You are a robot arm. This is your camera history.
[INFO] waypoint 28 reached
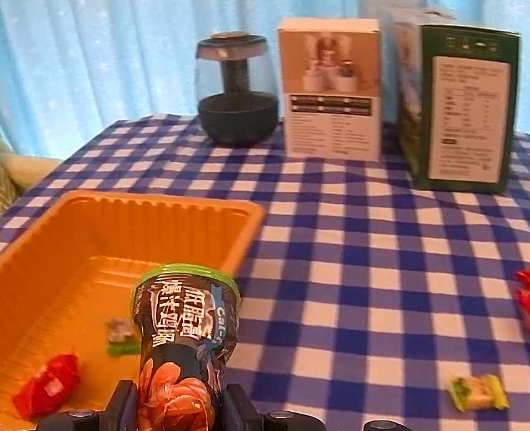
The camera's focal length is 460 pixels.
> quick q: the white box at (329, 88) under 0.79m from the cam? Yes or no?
yes
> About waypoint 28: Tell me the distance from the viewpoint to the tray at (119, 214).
0.447m
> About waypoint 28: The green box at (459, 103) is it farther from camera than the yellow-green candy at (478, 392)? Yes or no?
yes
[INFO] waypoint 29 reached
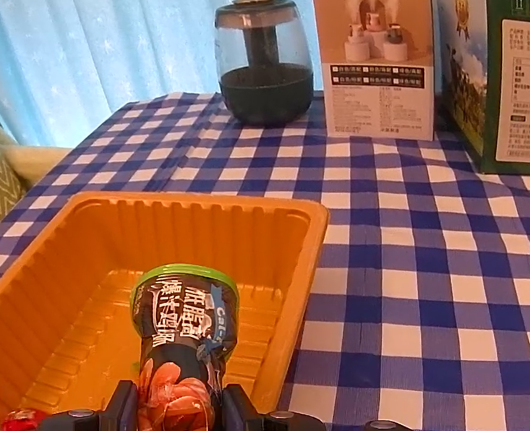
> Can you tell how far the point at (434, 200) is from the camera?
0.430m
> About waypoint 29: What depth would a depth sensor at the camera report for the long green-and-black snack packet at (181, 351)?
0.141m
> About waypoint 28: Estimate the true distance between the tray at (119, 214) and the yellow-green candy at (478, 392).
0.361m
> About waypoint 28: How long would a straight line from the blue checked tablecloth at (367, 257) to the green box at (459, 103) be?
0.223m
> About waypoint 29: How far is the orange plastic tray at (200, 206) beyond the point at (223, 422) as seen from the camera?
0.228m
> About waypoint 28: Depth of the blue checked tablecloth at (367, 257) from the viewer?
0.446m
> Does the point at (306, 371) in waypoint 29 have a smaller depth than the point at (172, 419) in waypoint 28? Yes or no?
no
